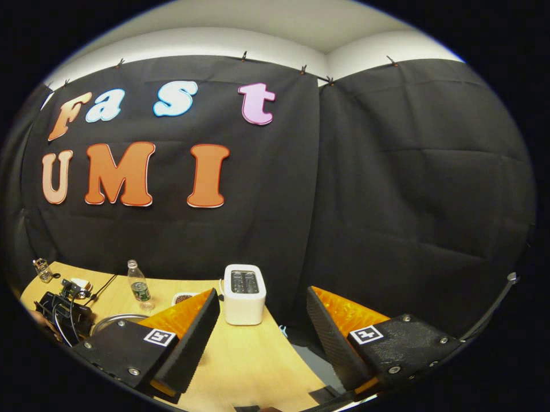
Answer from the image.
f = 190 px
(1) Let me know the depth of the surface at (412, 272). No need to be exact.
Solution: Approx. 21 in.
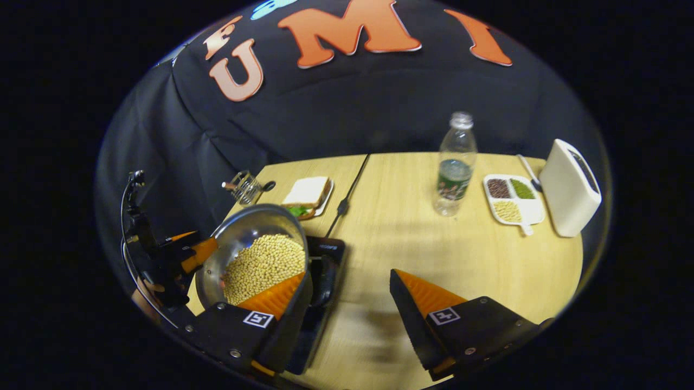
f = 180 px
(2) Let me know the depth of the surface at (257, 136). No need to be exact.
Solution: Approx. 26 in.
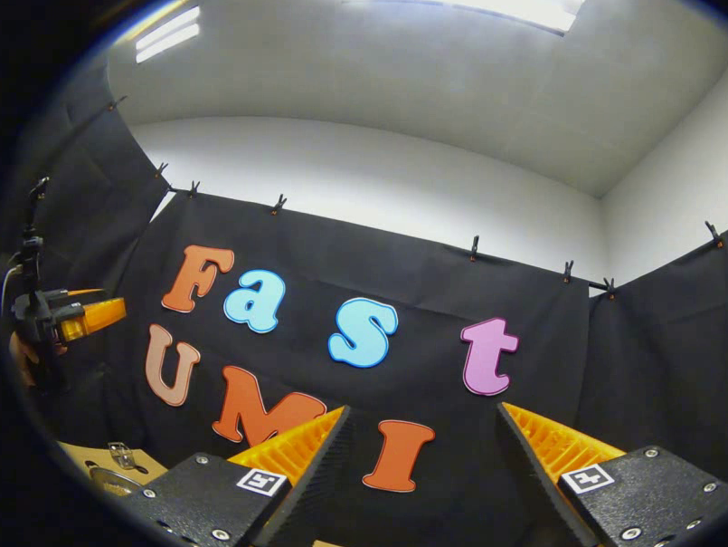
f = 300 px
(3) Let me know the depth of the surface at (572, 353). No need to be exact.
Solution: Approx. 26 in.
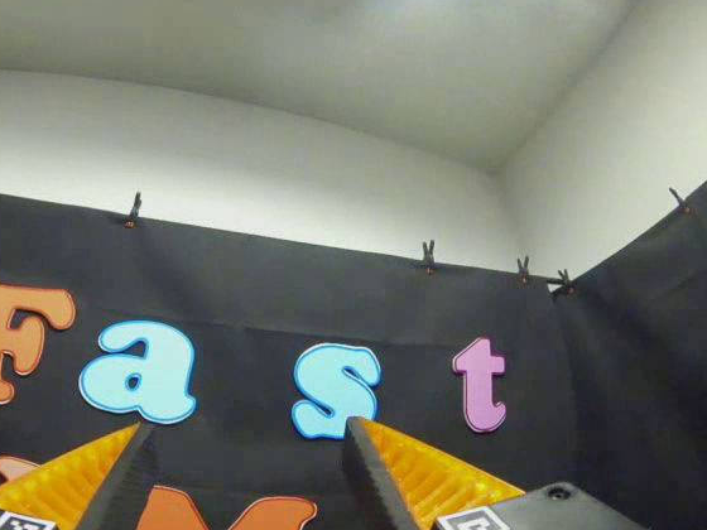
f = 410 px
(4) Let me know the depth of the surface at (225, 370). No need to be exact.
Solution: Approx. 26 in.
